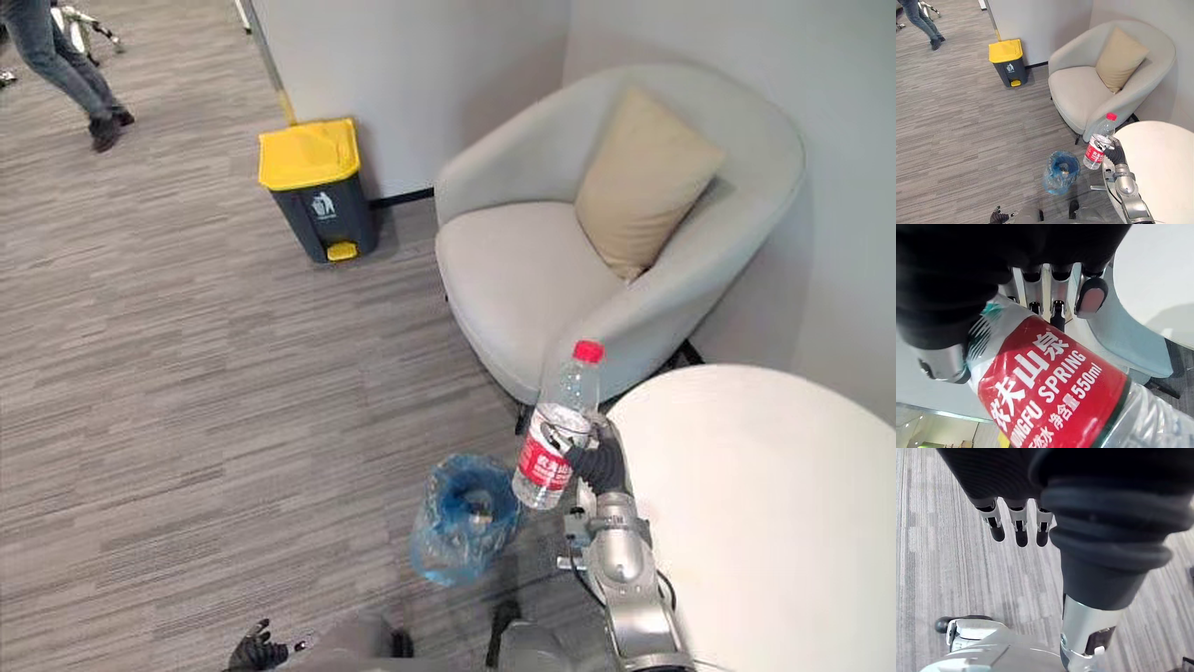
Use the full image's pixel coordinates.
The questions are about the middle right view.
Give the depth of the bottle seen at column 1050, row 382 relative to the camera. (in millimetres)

71 millimetres.

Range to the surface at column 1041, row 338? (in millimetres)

83 millimetres.

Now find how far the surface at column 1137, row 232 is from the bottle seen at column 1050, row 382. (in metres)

0.411 metres.

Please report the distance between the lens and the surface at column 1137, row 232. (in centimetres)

30.7 centimetres.

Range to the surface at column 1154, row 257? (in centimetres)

24.3 centimetres.

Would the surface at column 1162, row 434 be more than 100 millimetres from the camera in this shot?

No.

